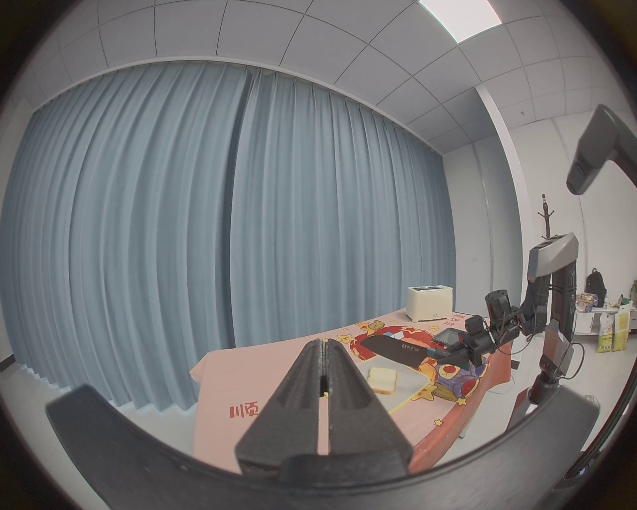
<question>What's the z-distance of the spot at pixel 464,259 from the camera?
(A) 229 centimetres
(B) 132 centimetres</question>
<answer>A</answer>
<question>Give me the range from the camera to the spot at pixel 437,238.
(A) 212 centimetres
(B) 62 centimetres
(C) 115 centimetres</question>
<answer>A</answer>
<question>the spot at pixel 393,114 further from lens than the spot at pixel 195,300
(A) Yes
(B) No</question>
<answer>A</answer>
